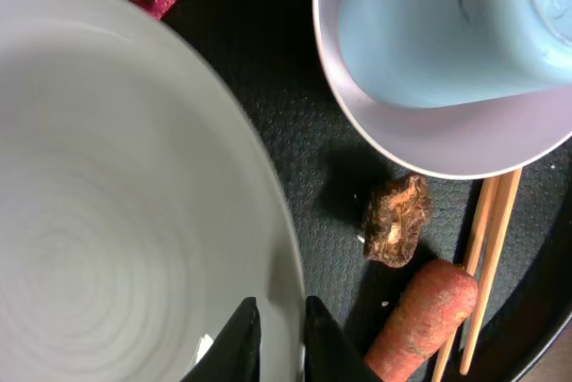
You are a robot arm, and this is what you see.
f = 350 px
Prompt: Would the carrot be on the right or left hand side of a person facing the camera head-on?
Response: left

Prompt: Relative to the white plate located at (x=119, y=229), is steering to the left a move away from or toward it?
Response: toward

